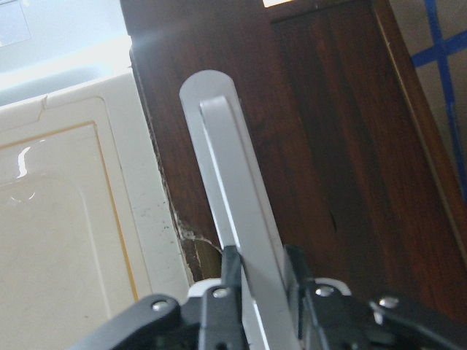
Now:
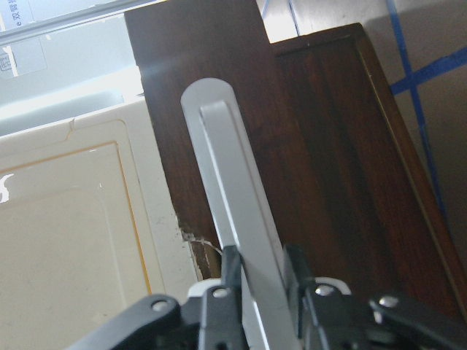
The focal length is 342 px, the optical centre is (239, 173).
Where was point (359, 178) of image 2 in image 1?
[373, 164]
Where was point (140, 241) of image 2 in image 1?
[124, 236]
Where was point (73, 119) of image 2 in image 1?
[46, 97]
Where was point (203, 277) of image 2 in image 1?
[195, 276]
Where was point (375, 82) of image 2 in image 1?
[394, 52]
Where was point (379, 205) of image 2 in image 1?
[394, 196]
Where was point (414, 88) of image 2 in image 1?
[444, 59]
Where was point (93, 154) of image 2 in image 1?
[69, 136]
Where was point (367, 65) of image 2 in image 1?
[385, 31]
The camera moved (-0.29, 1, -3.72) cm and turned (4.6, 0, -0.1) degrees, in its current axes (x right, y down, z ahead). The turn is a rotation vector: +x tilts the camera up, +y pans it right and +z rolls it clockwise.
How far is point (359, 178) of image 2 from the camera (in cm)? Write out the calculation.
Same point in image 1: (373, 164)
Lens distortion: small
With the camera's turn undone = (373, 164) rotated by (-4.6, 0, 0.1) degrees = (373, 192)
Disparity in x = 373 - 359 = 14 px
Pixels from centre = 373 - 239 = 134 px
Depth = (focal length * move right - pixels from centre * move ahead) / disparity = (342 * (-0.29) - 134 * (-3.72)) / 14 = (-99.18 - (-498.48)) / 14 = 399.3 / 14 = 28.5 cm
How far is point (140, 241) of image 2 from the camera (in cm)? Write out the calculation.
Same point in image 1: (124, 236)
Lens distortion: small
With the camera's turn undone = (124, 236) rotated by (-4.6, 0, 0.1) degrees = (122, 265)
Disparity in y = 265 - 241 = 24 px
Pixels from centre = 265 - 173 = 92 px
Depth = (focal length * move down - pixels from centre * move ahead) / disparity = (342 * 1 - 92 * (-3.72)) / 24 = (342 - (-342.24)) / 24 = 684.24 / 24 = 28.5 cm
